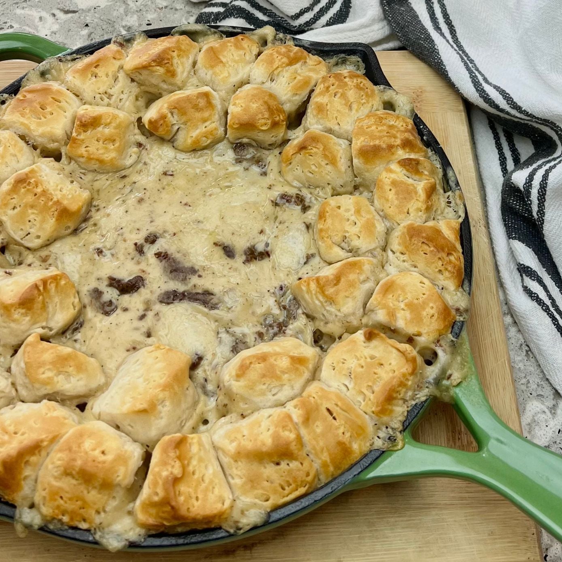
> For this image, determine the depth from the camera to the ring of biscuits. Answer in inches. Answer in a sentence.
The distance from the camera to the ring of biscuits is 19.1 inches.
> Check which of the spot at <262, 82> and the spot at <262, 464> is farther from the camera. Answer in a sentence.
Comparing the spot at <262, 464> and the spot at <262, 82>, the more distant object is the spot at <262, 82>.
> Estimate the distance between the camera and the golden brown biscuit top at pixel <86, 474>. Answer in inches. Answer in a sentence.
The golden brown biscuit top at pixel <86, 474> sits 16.1 inches from the camera.
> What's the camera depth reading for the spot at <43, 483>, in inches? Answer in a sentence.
In this image, the depth of the spot at <43, 483> is roughly 16.2 inches.
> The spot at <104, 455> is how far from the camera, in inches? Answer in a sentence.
The camera is separated from the spot at <104, 455> by 16.2 inches.
